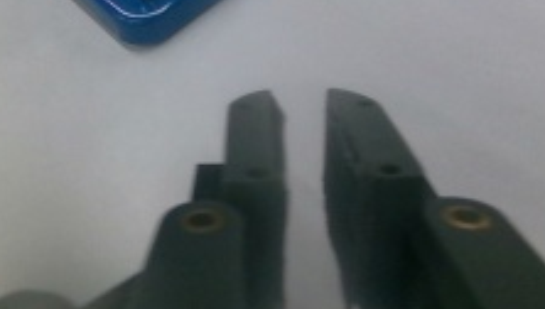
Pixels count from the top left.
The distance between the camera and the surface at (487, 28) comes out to 6 in.
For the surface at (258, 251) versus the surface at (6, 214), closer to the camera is the surface at (258, 251).
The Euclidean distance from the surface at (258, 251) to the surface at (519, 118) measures 4 in.
